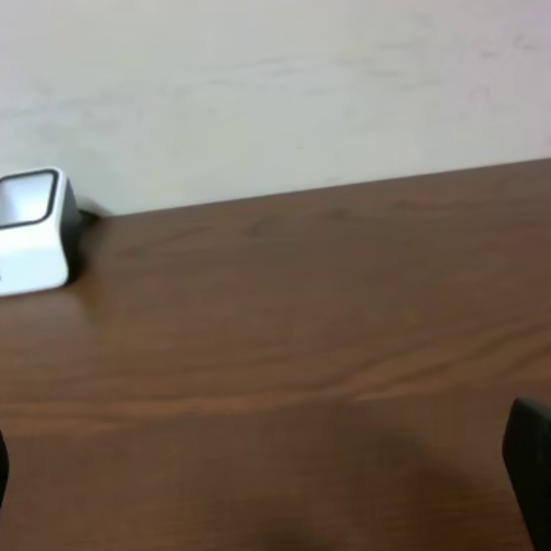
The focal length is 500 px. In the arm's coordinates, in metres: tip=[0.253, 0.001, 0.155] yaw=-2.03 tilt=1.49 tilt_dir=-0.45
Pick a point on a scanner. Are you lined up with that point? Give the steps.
Scanner: at (22, 234)
Going straight down, the gripper lands: below the picture
Gap right in the picture ~ -0.224 m
Gap up in the picture ~ 0.354 m
Picture right, in the arm's axes = (cos(yaw), sin(yaw)) = (cos(-2.03), sin(-2.03)) = (-0.443, -0.896)
Picture up, in the arm's axes = (-sin(yaw), cos(yaw)) = (0.896, -0.443)
Move = gap right * picture right + gap up * picture up = -0.224 * (-0.443, -0.896) + 0.354 * (0.896, -0.443) = (0.416, 0.044) m
Goal = tip + move = (0.253, 0.001) + (0.416, 0.044) = (0.669, 0.045) m
Distance to move = sqrt(0.416**2 + 0.044**2) = 0.418 m
Lined up (within 0.02 m)? 0.418 >= 0.02, so no
